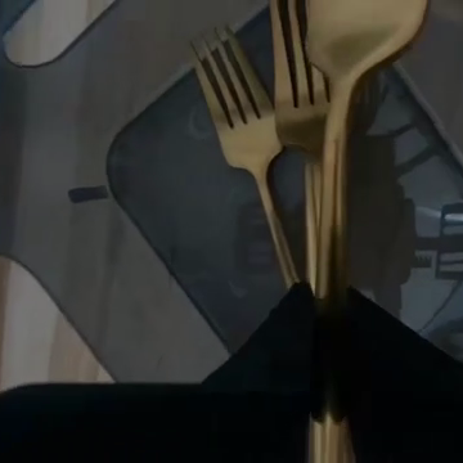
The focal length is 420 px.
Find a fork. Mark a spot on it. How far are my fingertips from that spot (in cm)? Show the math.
Where the fingertips would meet: at (331, 308), depth ≈ 11.0 cm
Fork: at (242, 113), depth ≈ 15.6 cm
Ahead = object depth - fingertip depth = 15.6 - 11.0 = 4.6 cm
Right of the fingertips ≈ -2.9 cm
Down from the fingertips ≈ -6.5 cm
Total distance = √(ahead² + right² + down²) = √(4.6² + (-2.9)² + (-6.5)²) = 8.5 cm
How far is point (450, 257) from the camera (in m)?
0.161
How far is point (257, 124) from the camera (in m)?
0.153
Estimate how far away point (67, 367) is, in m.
0.195
